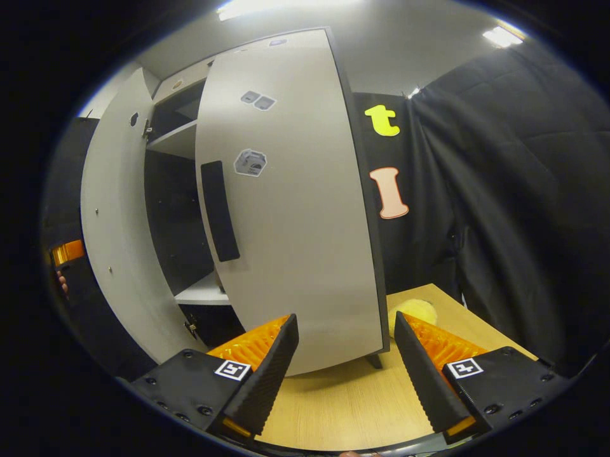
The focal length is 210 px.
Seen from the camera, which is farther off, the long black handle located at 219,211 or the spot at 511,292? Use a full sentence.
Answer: Looking at the long black handle located at 219,211 and the spot at 511,292, the one further back is the spot at 511,292.
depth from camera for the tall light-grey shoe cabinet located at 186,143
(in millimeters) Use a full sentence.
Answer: The distance between the camera and the tall light-grey shoe cabinet located at 186,143 comes out to 474 millimeters.
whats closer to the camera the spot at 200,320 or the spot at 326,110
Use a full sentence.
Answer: Of the spot at 200,320 and the spot at 326,110, the one in front from the camera's view is the spot at 326,110.
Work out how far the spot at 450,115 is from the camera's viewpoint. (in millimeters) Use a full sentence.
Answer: The camera is separated from the spot at 450,115 by 694 millimeters.
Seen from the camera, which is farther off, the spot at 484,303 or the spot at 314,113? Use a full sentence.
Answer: Ranking the spot at 484,303 and the spot at 314,113 by depth, the farther comes out as the spot at 484,303.
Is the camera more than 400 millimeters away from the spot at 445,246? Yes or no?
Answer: Yes
